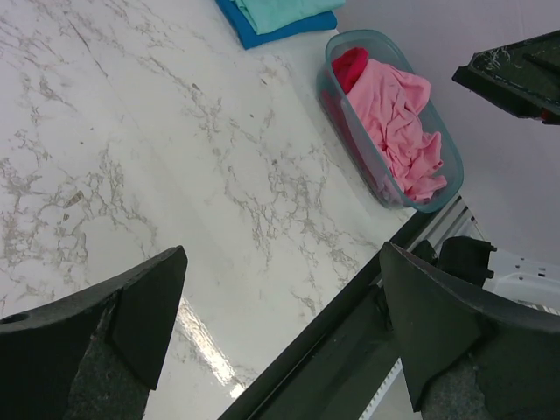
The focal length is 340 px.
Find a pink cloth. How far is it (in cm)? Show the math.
Location: (388, 98)
Edges: (370, 59), (443, 185)
Size in the image = sqrt((443 - 370)^2 + (185 - 59)^2) = 146 px
True size: about 28.2 cm
Distance = focal length * true size / size in the image = 340 * 28.2 / 146 = 65.7 cm
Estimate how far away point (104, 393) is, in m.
0.085
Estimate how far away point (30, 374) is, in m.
0.062
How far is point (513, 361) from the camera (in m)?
0.063
